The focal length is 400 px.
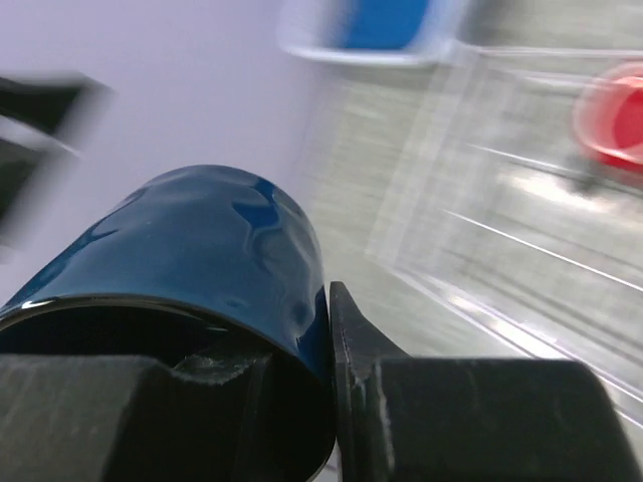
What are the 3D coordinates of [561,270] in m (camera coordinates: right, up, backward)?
(0.257, -0.035, -0.433)

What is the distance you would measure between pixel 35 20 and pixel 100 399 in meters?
0.681

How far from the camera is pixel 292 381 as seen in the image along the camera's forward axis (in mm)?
98

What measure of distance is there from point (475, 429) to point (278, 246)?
94 millimetres

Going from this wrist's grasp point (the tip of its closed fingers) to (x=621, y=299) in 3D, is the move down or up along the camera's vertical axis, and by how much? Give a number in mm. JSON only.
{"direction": "down", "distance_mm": 43}

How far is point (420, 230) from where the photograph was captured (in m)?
0.577

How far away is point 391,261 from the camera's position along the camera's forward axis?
2.004 feet

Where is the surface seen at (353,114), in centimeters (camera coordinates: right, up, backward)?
(4.3, 22.2, -70.8)

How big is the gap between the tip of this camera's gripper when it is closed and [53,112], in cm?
31.5

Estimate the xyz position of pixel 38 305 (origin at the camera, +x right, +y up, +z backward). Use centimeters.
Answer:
(-5.8, -1.3, -7.8)

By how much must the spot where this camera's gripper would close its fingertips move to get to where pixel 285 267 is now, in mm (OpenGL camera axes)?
(-7, 10, 36)

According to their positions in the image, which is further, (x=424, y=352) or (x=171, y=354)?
(x=424, y=352)

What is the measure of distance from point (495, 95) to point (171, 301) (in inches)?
21.03

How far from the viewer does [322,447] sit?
10.6 cm

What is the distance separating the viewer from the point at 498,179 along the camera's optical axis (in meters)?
0.497

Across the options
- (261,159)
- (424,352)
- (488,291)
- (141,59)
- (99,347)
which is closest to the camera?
(99,347)

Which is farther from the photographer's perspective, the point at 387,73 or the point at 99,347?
the point at 387,73

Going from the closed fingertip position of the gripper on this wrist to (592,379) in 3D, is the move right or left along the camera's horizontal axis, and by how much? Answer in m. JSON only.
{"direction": "right", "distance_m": 0.027}

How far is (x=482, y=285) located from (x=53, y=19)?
0.669m

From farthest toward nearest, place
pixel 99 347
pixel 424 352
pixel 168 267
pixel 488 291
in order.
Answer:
pixel 424 352
pixel 488 291
pixel 99 347
pixel 168 267

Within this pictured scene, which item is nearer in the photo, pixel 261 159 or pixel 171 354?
pixel 171 354

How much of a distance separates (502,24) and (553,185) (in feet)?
0.759

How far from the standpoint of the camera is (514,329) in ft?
1.519

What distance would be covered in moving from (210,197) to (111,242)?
0.115 feet

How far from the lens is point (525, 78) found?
1.585 ft

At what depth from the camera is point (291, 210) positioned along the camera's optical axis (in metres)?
0.145

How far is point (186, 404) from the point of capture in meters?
0.042
